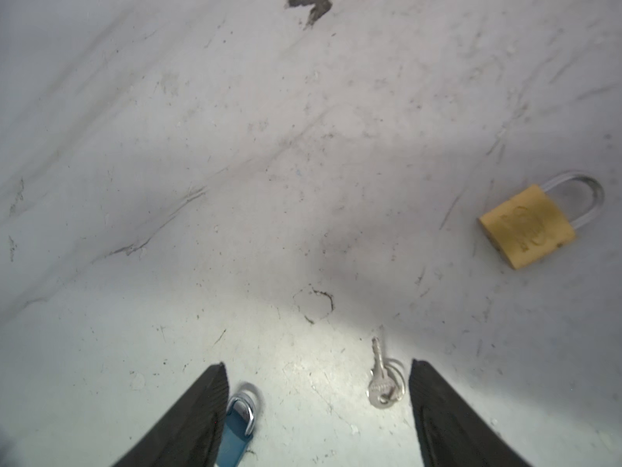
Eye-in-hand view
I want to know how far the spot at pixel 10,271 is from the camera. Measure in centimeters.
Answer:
Around 30.0 cm.
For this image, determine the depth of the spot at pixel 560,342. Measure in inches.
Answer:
Maybe 4.2 in.
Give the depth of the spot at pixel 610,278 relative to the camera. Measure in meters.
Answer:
The depth is 0.101 m.
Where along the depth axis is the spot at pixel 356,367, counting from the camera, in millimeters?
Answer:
Close to 140 mm.
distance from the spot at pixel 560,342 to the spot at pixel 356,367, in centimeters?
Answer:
About 8.9 cm apart.
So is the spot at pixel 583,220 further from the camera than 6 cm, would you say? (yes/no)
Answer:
yes
